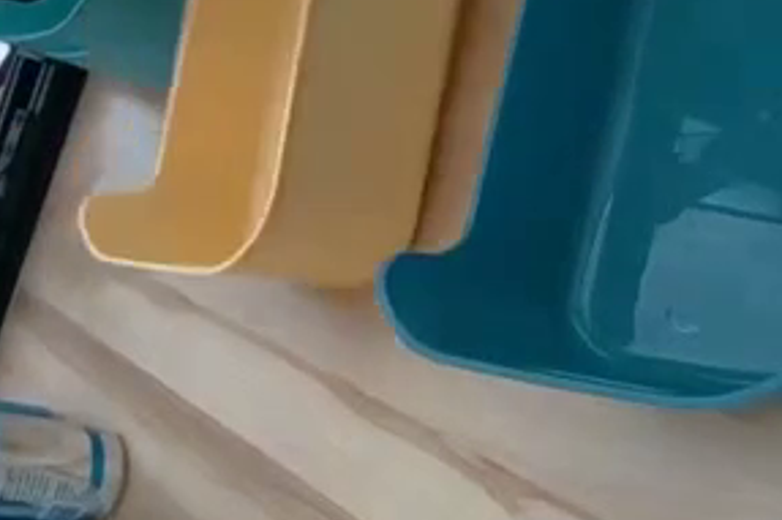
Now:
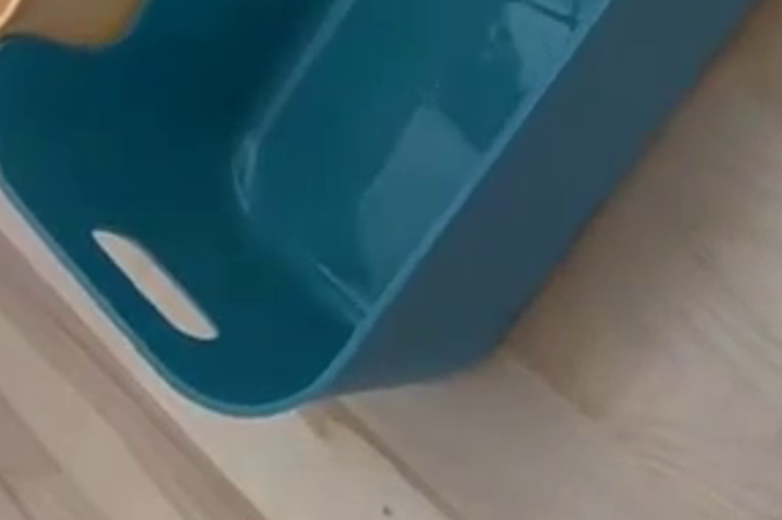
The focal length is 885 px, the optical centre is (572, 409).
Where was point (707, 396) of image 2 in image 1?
out of view
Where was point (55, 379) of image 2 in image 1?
out of view
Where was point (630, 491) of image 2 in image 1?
out of view
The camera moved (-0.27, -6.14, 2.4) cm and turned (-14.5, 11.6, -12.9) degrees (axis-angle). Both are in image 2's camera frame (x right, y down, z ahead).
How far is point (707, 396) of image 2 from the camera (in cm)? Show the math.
Same point in image 1: out of view, so can't triangulate
Depth ≈ 23.2 cm
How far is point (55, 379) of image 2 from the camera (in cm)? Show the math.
Same point in image 1: out of view, so can't triangulate
Depth ≈ 32.2 cm
